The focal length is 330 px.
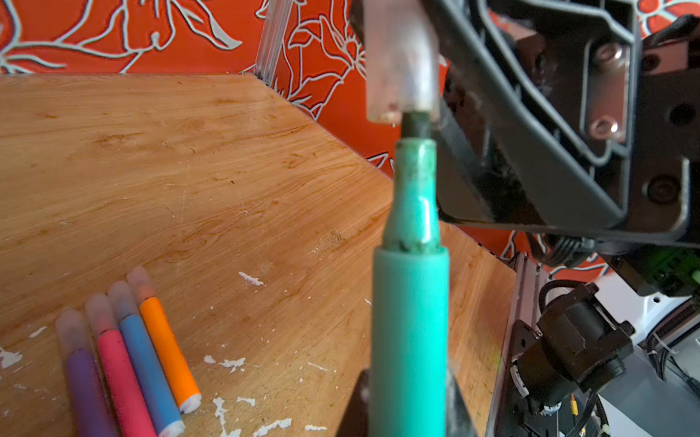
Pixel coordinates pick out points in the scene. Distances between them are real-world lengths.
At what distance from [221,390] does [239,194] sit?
24.5cm

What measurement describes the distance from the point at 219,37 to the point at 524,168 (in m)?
0.78

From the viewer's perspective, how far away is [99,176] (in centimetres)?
41.5

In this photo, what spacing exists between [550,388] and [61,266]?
49.9cm

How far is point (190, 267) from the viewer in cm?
37.1

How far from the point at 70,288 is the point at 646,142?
401mm

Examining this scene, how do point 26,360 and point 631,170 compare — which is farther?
point 26,360

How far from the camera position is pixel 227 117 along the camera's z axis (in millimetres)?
606

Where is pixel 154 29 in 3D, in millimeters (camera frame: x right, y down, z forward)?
(-330, -308, 609)

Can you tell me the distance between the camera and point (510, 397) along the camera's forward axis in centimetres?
38.1

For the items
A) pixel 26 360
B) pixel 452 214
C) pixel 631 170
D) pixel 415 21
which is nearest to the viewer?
pixel 415 21

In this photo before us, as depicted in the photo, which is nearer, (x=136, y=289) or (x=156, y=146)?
(x=136, y=289)

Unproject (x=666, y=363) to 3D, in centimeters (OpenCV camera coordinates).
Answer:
(60.9, 26.2, 56.5)

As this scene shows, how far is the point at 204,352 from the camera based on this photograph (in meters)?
0.32

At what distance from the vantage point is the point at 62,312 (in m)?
0.30

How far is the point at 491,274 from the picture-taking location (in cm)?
55.9

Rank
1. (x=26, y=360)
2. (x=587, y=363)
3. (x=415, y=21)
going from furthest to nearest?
(x=587, y=363) > (x=26, y=360) > (x=415, y=21)

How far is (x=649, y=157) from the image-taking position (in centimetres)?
8.2

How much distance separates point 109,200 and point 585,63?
17.65 inches

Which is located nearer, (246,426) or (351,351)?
(246,426)

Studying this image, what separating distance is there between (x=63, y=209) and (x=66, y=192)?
2.6cm

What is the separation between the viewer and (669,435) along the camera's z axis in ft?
1.44

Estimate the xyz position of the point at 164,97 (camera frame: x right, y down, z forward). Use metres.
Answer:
(-0.293, -0.186, 0.576)
